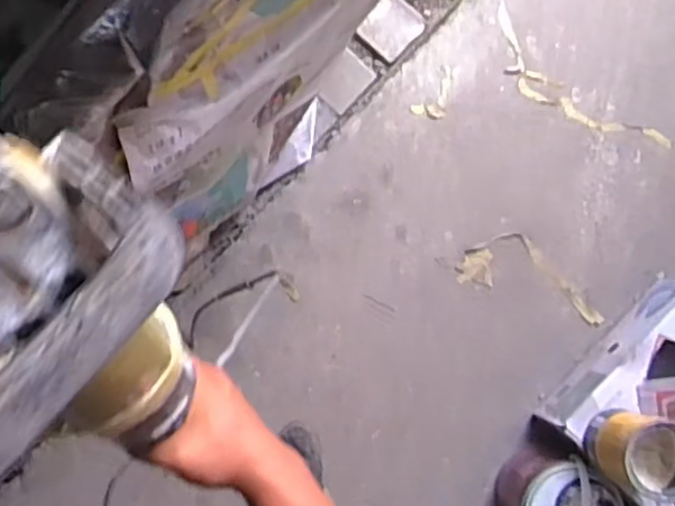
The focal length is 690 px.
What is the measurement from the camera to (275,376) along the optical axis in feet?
4.10

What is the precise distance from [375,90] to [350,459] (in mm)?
681

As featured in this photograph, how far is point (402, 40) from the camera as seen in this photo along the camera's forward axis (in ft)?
4.25

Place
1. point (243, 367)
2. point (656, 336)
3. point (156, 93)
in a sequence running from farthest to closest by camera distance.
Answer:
point (243, 367) → point (656, 336) → point (156, 93)

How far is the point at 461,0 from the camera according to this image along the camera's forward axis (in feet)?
4.27

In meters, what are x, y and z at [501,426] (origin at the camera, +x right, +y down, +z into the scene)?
(0.304, 0.324, 1.289)

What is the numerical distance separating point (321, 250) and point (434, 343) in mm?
274

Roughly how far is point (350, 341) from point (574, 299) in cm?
42.4

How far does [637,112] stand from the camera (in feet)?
4.60

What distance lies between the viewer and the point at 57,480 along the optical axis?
1261 millimetres

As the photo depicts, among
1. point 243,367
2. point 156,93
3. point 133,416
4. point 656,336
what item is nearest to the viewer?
point 133,416

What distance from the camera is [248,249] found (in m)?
1.27

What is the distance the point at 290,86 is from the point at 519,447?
0.79m

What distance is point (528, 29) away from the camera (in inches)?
52.37

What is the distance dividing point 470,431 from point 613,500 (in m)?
0.27

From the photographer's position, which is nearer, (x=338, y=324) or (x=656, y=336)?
(x=656, y=336)

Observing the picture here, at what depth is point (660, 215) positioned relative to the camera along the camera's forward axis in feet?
4.37

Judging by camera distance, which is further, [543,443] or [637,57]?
[637,57]

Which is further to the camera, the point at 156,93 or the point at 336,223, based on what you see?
the point at 336,223

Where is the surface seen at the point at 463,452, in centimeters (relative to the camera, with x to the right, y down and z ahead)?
(23.1, 36.8, 127.1)

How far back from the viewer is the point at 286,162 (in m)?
1.28

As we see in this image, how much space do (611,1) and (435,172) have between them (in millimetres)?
465

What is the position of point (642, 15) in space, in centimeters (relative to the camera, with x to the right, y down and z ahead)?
(57.2, -44.6, 133.8)
